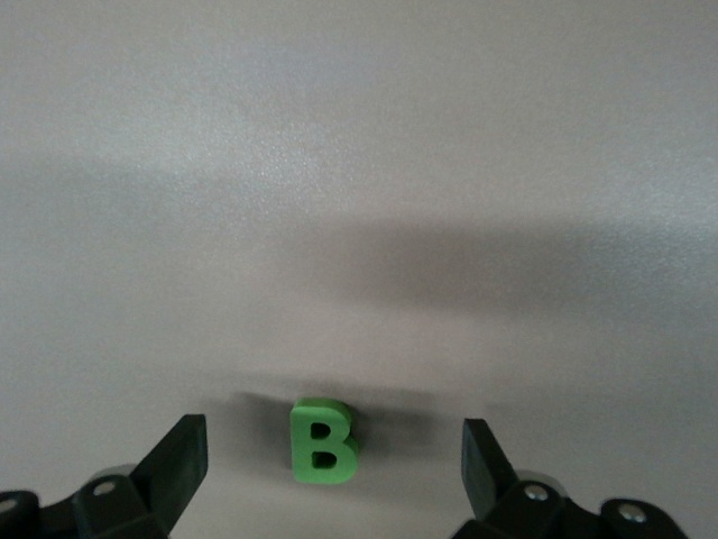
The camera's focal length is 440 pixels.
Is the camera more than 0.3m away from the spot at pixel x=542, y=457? no
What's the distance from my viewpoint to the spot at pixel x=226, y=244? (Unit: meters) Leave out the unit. 0.162
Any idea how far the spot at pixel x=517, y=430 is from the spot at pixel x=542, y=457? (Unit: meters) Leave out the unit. 0.015
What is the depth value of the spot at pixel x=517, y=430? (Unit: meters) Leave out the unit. 0.164
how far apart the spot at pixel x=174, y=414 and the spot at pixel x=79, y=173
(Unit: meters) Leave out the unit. 0.100
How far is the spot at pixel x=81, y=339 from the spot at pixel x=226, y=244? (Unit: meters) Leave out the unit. 0.073
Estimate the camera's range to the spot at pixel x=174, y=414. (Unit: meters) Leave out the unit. 0.174
